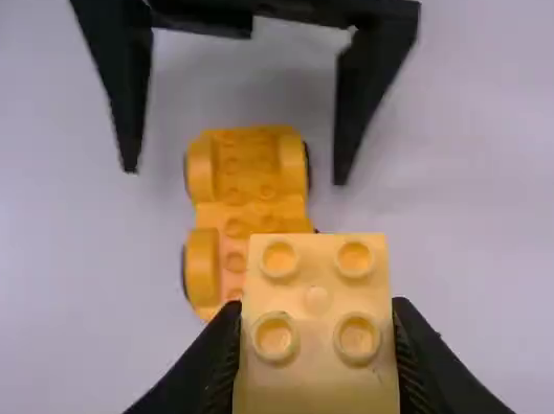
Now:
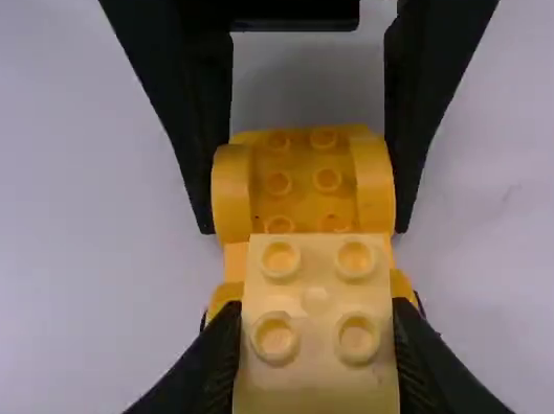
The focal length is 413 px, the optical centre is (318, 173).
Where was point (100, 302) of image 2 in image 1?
[73, 241]
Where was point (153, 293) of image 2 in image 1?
[110, 240]
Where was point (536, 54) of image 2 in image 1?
[434, 112]
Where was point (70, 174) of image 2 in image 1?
[67, 146]
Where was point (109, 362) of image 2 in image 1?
[73, 281]
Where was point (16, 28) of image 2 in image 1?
[43, 22]
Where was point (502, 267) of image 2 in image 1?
hidden
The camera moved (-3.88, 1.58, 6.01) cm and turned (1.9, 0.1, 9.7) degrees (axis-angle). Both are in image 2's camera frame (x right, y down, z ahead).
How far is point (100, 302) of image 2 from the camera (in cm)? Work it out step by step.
Same point in image 1: (73, 241)
Lens distortion: small
Without the rotation = (73, 241) rotated by (-1.9, -0.1, -9.7) degrees = (86, 296)
Disparity in x = 86 - 100 = -14 px
Pixels from centre = 86 - 318 = -232 px
Depth = (focal length × move right - pixels from centre × move ahead) / disparity = (413 × (-3.88) - (-232) × 6.01) / (-14) = (-1602.44 - (-1394.32)) / (-14) = -208.12 / (-14) = 14.9 cm
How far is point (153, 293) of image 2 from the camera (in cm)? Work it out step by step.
Same point in image 1: (110, 240)
Lens distortion: small
Without the rotation = (110, 240) rotated by (-1.9, -0.1, -9.7) degrees = (123, 289)
Disparity in x = 123 - 153 = -30 px
Pixels from centre = 123 - 318 = -195 px
Depth = (focal length × move right - pixels from centre × move ahead) / disparity = (413 × (-3.88) - (-195) × 6.01) / (-30) = (-1602.44 - (-1171.95)) / (-30) = -430.49 / (-30) = 14.3 cm
